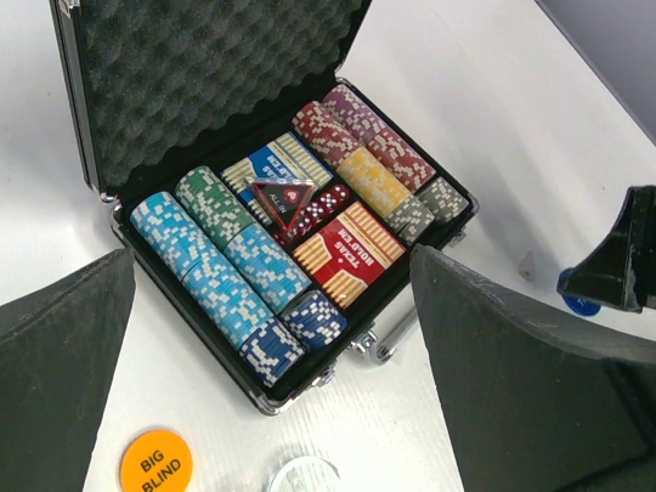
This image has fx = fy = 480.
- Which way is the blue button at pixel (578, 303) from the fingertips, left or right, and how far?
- Should be 29.4 centimeters right.
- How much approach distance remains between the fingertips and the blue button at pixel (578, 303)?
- The blue button at pixel (578, 303): 13.3 centimeters.
